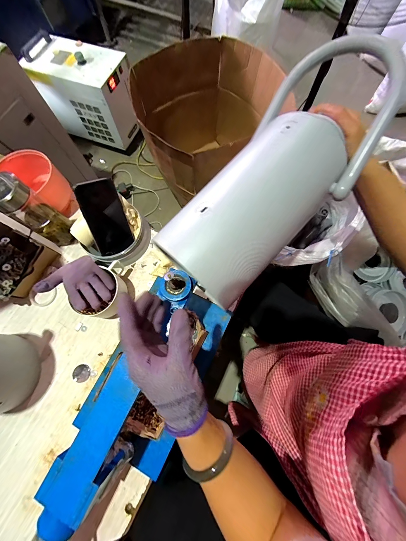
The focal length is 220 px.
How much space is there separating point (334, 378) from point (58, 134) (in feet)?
4.306

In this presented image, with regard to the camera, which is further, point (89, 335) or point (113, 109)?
point (113, 109)

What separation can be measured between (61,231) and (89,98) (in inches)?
43.44

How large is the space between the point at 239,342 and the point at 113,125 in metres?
1.457

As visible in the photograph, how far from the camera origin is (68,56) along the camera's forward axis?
1162mm

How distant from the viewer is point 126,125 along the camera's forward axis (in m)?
1.374

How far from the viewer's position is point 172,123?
4.439 ft

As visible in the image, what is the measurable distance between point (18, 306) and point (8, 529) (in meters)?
0.424

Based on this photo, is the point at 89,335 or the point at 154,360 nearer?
the point at 154,360

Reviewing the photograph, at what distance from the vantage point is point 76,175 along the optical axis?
3.663 ft

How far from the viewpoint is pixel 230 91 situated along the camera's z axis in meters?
1.162

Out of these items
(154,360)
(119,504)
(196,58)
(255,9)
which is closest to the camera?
(154,360)

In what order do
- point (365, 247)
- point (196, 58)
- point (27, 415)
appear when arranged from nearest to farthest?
point (27, 415) < point (365, 247) < point (196, 58)

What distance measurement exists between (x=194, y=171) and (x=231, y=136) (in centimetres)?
76.2

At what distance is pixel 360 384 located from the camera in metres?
0.257

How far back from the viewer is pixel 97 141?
1.480m

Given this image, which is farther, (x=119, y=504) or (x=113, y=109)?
(x=113, y=109)

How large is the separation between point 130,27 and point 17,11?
1164 millimetres

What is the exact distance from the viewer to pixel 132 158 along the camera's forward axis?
60.33 inches

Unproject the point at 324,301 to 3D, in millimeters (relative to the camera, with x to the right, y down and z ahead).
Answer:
(364, 94, 656)

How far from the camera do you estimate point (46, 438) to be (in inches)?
17.75

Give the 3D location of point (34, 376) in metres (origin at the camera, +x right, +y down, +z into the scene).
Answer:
(-0.366, 0.232, 0.477)

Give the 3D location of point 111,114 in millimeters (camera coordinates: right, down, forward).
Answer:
(-524, -891, 1250)
